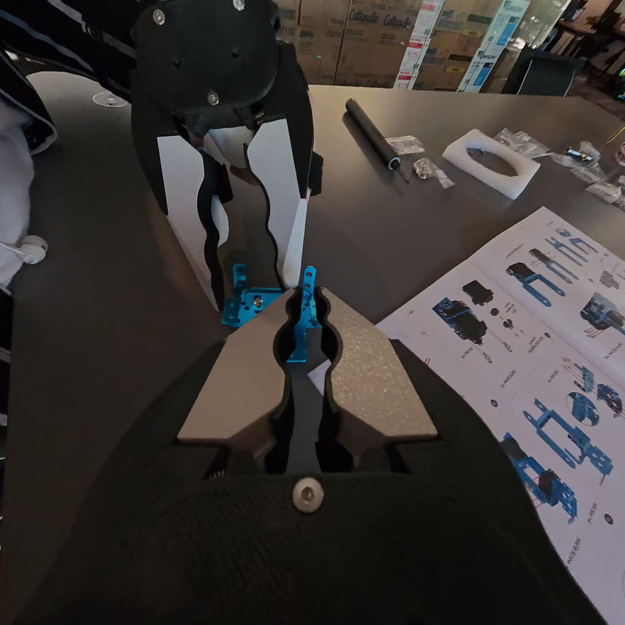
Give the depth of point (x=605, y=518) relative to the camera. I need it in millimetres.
approx. 160 millimetres

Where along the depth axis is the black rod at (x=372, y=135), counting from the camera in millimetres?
approx. 347 millimetres

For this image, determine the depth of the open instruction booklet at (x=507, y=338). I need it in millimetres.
approx. 220 millimetres

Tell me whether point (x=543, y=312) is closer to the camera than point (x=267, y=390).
nope

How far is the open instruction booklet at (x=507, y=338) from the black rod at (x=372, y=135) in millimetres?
approx. 297 millimetres

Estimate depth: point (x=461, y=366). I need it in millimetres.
approx. 199 millimetres

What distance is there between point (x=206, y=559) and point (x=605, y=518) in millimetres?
approx. 244 millimetres

